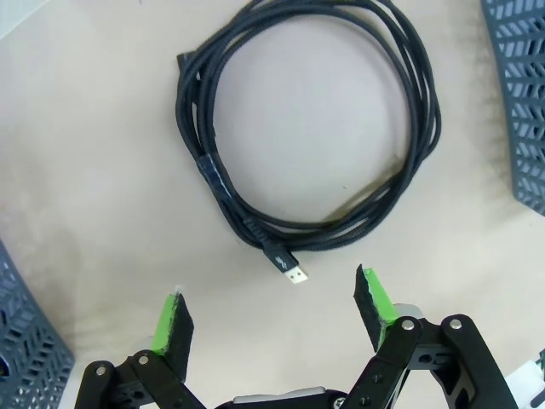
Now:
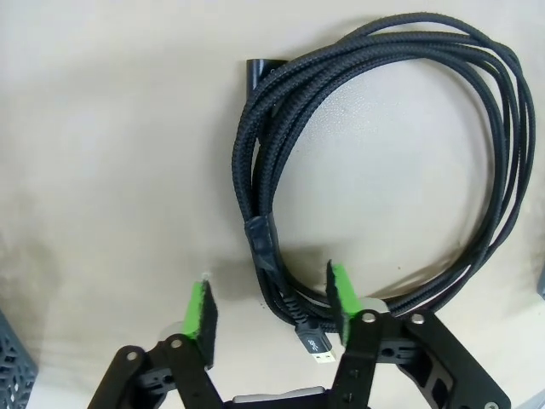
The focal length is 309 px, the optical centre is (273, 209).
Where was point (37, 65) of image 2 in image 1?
[42, 99]
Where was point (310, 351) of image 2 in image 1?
[282, 270]
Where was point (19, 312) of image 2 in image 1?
[53, 300]
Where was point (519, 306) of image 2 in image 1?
[501, 216]
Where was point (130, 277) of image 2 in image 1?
[133, 238]
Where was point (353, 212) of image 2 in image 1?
[285, 146]
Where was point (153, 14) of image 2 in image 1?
[112, 47]
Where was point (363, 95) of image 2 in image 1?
[265, 59]
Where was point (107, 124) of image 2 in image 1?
[97, 126]
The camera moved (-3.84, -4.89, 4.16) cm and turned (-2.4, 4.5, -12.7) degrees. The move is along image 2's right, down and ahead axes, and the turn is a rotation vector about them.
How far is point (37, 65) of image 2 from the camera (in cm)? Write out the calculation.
Same point in image 1: (42, 99)
Lens distortion: too large to triangulate
Depth by eye: about 10.6 cm
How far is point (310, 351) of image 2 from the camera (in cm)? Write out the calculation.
Same point in image 1: (282, 270)
Lens distortion: too large to triangulate
Depth by eye: about 16.0 cm
